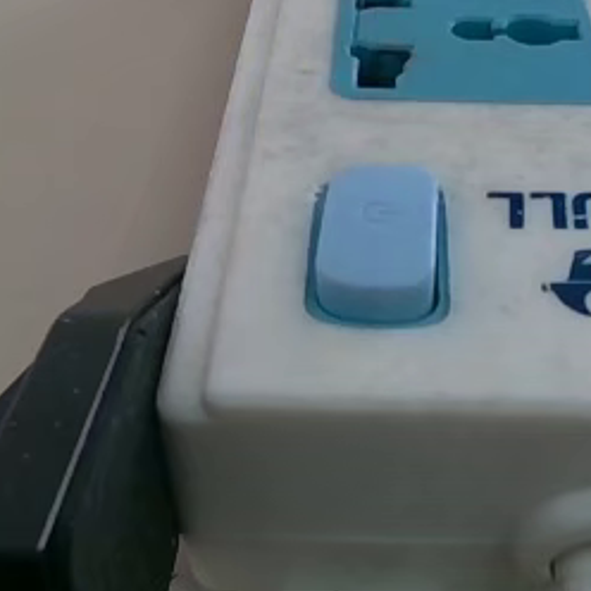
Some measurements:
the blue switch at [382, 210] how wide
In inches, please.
0.4 in
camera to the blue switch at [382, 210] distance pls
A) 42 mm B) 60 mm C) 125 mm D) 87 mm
D)
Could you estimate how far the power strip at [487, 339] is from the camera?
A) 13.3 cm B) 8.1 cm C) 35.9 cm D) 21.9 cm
B)
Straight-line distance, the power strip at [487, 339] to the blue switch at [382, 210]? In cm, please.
1.6 cm
